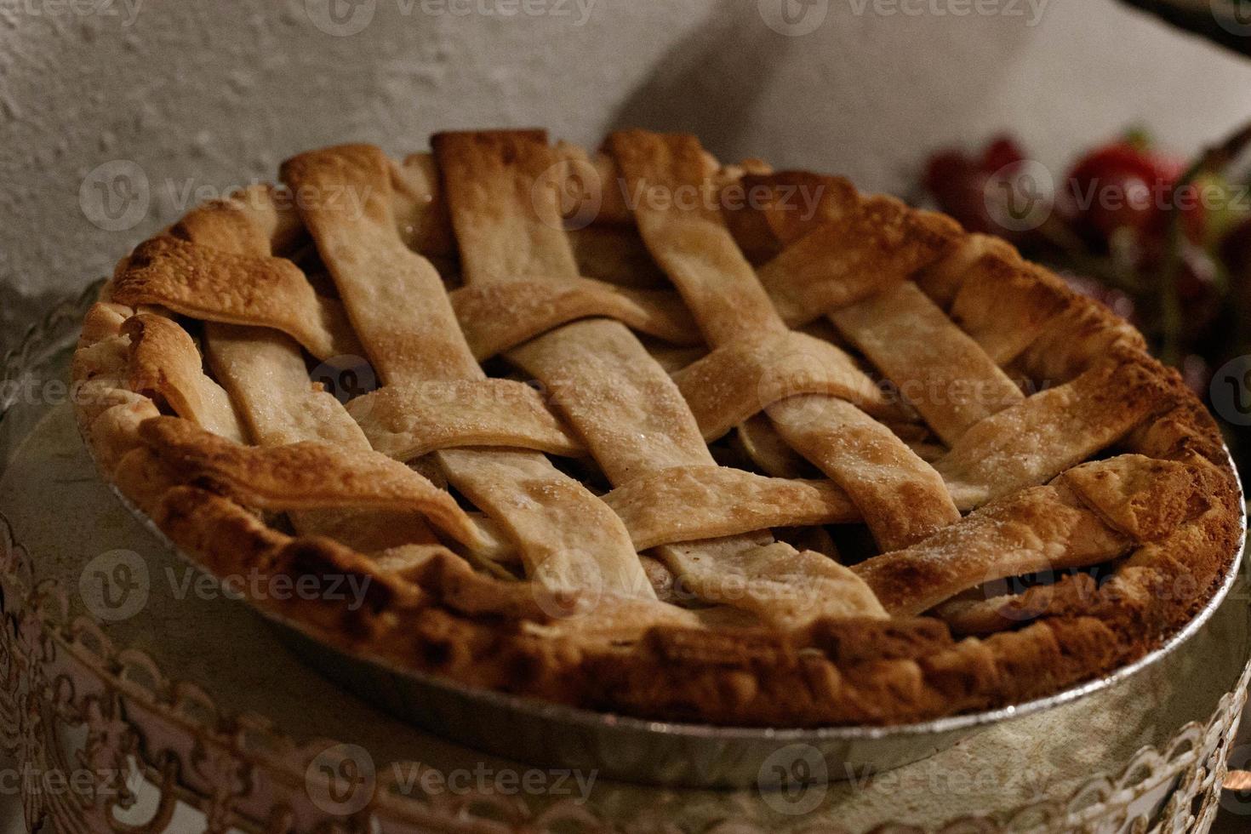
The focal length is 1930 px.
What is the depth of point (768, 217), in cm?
47.6
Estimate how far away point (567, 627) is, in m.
0.336
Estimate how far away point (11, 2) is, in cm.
47.1
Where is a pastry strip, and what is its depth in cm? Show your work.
Location: (618, 386)
Edges: (438, 139), (795, 623)
Apparent span = sqrt((795 - 438)**2 + (623 - 139)**2) = 601 px
Physical span ~ 13.0 cm
Depth = focal length * physical span / apparent span = 1930 * 13.0 / 601 = 41.7 cm
